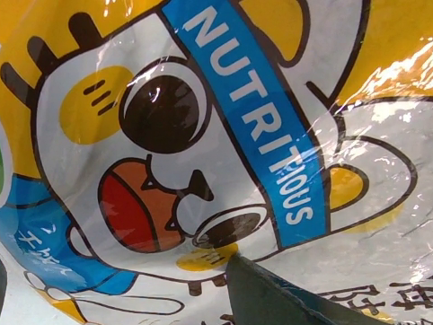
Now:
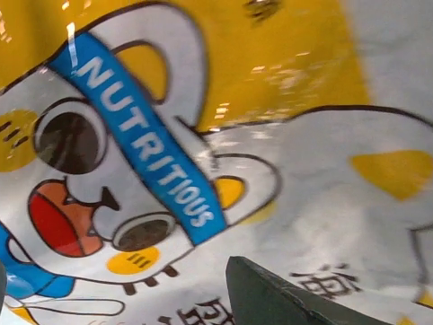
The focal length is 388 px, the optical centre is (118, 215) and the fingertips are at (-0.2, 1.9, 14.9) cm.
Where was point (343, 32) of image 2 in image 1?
out of view
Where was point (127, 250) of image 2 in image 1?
[205, 246]
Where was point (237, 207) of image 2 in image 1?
[349, 209]
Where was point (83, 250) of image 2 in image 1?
[158, 245]
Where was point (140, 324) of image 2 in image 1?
[199, 322]
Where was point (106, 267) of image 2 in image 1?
[176, 264]
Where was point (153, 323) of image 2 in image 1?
[214, 321]
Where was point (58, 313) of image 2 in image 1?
[110, 309]
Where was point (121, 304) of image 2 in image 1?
[180, 304]
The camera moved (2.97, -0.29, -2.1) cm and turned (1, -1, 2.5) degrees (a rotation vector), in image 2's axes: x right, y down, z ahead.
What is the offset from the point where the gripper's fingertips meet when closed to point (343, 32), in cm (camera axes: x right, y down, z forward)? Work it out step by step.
Same point in image 1: out of view, so can't triangulate
Depth by eye ~ 9.9 cm
Right of the camera = (x - centre x) * depth / focal length = (343 - 118) * 9.9 / 388 = 5.7 cm
Down from the camera = (y - centre y) * depth / focal length = (32 - 215) * 9.9 / 388 = -4.7 cm
Offset = (right, down, depth) - fingertips = (5.7, -4.7, 9.9) - (-0.2, 1.9, 14.9) = (5.9, -6.6, -5.0) cm
Is that point where the fingertips would close? no
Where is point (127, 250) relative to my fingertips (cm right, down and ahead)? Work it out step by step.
Same point in image 1: (205, 246)
Lens distortion: small
Without the rotation = (205, 246) rotated by (-1, 1, -2.5) degrees = (214, 249)
Disparity in x = 214 - 127 = 87 px
Pixels from centre = 214 - 118 = 96 px
Depth = (focal length * move right - pixels from centre * move ahead) / disparity = (388 * 2.97 - 96 * (-2.1)) / 87 = (1152.36 - (-201.6)) / 87 = 1353.96 / 87 = 15.6 cm
Right of the camera = (x - centre x) * depth / focal length = (127 - 118) * 15.6 / 388 = 0.4 cm
Down from the camera = (y - centre y) * depth / focal length = (250 - 215) * 15.6 / 388 = 1.4 cm
Offset = (right, down, depth) - fingertips = (0.4, 1.4, 15.6) - (-0.2, 1.9, 14.9) = (0.6, -0.5, 0.7) cm
Is that point where the fingertips would close? maybe
